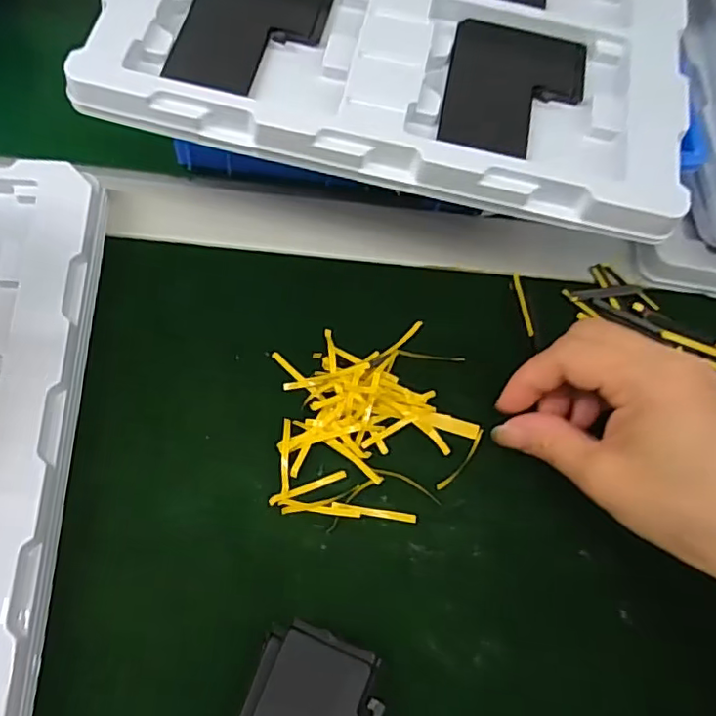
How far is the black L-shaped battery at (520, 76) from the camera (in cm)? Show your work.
Opposite edges: (447, 71), (582, 101)
Real size ≈ 6.6 cm
Size in pixels = √((582 − 447)² + (101 − 71)²) = 138 px
Focal length ≈ 580 px
Depth = focal length × real size / size in pixels = 580 × 6.6 / 138 = 27.7 cm
